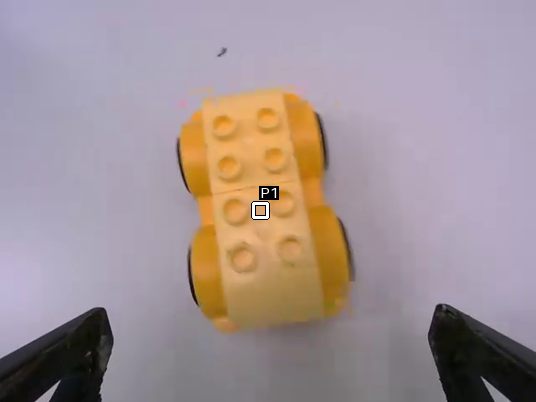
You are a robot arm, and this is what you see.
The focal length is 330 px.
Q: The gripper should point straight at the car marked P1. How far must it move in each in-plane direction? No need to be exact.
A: left 4 mm and up 22 mm
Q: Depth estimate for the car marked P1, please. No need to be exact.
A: 112 mm
